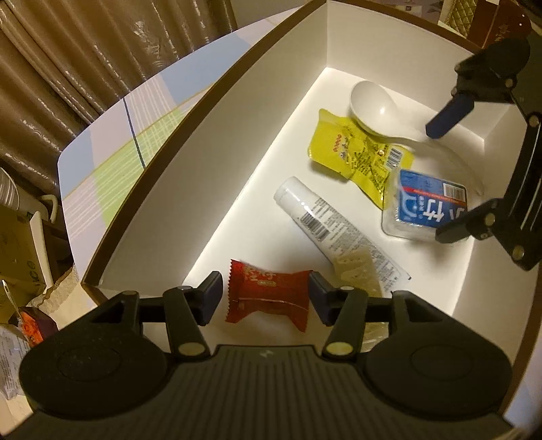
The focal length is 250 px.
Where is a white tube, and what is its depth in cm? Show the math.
Location: (332, 229)
Edges: (325, 255), (352, 224)
Size in the image = sqrt((352 - 325)**2 + (255 - 224)**2) = 41 px
Actual size ~ 3.5 cm
Distance = focal length * actual size / size in the image = 250 * 3.5 / 41 = 21.3 cm
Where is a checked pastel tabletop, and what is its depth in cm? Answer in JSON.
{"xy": [111, 142], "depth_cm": 30.6}
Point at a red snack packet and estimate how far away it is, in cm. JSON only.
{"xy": [267, 300], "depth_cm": 18.2}
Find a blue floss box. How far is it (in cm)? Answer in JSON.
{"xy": [428, 206], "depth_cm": 18.3}
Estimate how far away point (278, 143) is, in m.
0.26
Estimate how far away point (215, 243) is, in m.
0.23
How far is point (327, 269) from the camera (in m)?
0.21
